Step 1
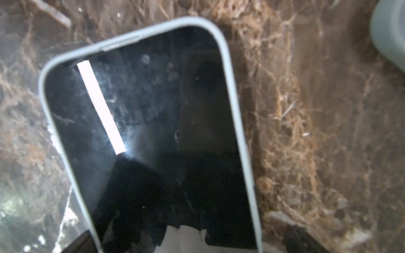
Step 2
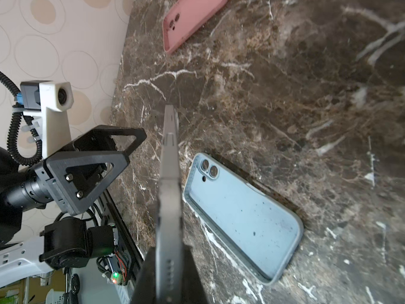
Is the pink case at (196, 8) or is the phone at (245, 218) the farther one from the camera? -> The pink case.
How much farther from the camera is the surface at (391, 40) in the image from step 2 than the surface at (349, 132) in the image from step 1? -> 0.082 metres.
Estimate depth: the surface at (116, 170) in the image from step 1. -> 0.079 metres.
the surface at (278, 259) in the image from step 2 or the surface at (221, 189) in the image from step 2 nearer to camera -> The surface at (278, 259) in the image from step 2.
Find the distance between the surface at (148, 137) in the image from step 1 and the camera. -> 0.076 metres.
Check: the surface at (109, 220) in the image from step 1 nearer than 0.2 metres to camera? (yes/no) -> Yes.
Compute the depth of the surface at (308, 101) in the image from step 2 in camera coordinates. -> 0.205 metres.
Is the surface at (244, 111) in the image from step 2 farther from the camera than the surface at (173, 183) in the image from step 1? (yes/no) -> Yes.
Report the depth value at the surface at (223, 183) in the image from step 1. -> 0.081 metres.
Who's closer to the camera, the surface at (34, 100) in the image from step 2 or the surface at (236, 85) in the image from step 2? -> The surface at (34, 100) in the image from step 2.
